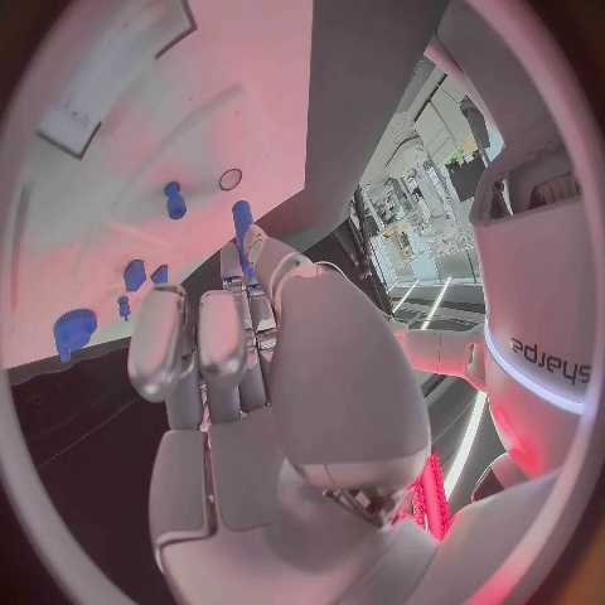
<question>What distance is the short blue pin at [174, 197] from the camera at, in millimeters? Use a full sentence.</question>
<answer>The camera is separated from the short blue pin at [174, 197] by 92 millimeters.</answer>
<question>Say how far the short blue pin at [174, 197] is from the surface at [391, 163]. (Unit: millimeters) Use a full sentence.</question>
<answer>The distance from the short blue pin at [174, 197] to the surface at [391, 163] is 2989 millimeters.</answer>
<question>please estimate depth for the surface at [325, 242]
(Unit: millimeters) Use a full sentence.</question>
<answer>The distance from the camera to the surface at [325, 242] is 674 millimeters.</answer>
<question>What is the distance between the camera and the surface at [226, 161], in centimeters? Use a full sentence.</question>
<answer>The estimated depth of the surface at [226, 161] from the camera is 11.3 centimeters.</answer>
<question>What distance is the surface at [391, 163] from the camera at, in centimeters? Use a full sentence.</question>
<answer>The depth of the surface at [391, 163] is 205.6 centimeters.</answer>
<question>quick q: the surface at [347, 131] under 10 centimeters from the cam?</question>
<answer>no</answer>
